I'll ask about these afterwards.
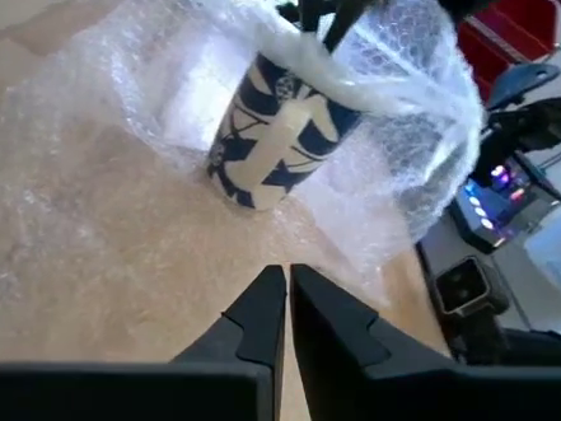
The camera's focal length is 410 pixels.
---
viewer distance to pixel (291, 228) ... 33.1 centimeters
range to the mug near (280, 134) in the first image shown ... 25.7 centimeters
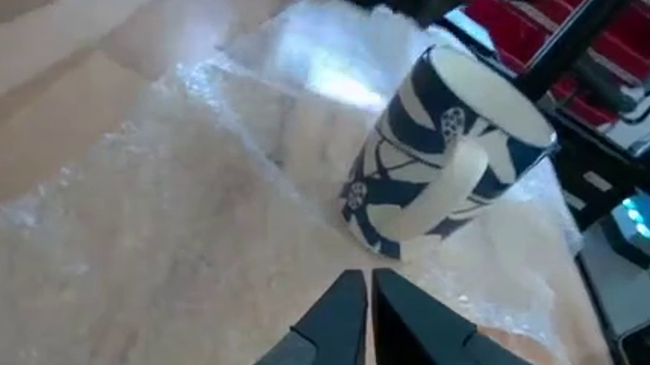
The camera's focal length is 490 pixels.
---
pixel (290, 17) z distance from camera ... 49.8 centimeters
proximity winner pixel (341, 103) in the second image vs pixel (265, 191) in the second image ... pixel (265, 191) in the second image
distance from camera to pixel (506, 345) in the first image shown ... 32.6 centimeters
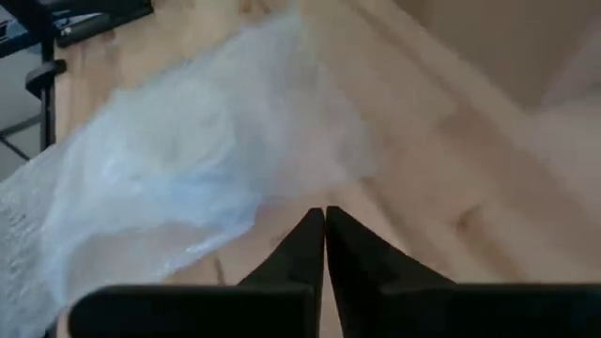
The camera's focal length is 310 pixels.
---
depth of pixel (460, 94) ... 29.9 centimeters
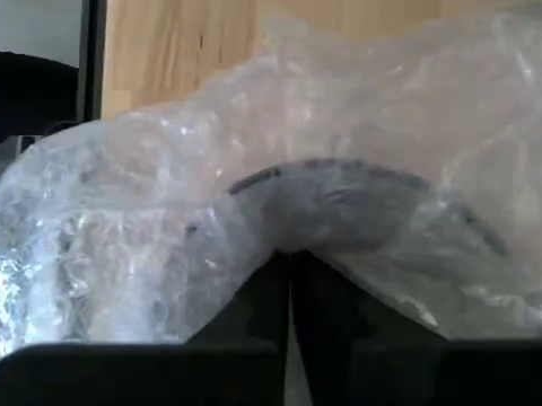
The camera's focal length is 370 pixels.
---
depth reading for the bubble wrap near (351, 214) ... 10.4 centimeters
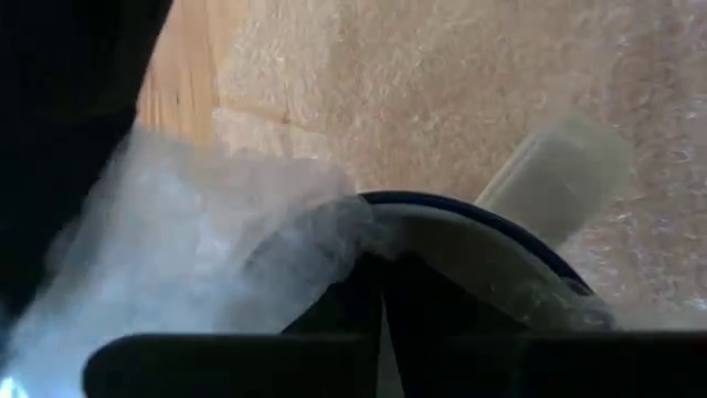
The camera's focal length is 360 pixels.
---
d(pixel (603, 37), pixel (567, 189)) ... 6.1 centimeters
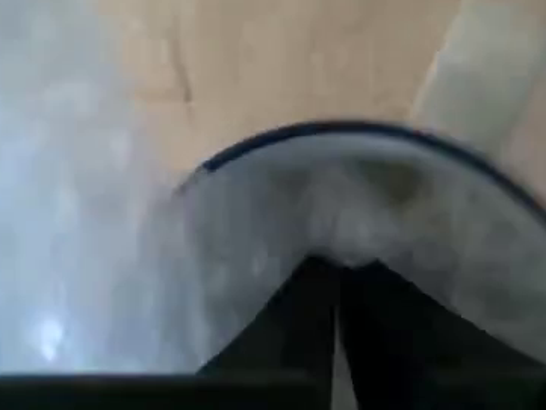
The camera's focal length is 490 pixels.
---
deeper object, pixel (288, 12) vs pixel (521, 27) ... pixel (288, 12)
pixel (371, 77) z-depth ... 17.4 centimeters
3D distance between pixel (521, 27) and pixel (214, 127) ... 11.5 centimeters
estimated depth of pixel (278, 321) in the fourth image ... 6.6 centimeters
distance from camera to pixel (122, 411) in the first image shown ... 3.5 centimeters
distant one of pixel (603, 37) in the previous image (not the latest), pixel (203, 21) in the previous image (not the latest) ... pixel (203, 21) in the previous image (not the latest)
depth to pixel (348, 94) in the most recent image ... 17.7 centimeters
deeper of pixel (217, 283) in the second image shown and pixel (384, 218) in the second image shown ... pixel (384, 218) in the second image shown
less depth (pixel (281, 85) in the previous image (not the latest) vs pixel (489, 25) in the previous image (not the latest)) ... pixel (489, 25) in the previous image (not the latest)
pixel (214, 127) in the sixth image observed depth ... 19.6 centimeters
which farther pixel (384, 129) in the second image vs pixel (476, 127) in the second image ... pixel (384, 129) in the second image
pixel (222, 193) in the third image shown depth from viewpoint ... 28.6 centimeters
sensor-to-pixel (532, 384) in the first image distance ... 3.7 centimeters
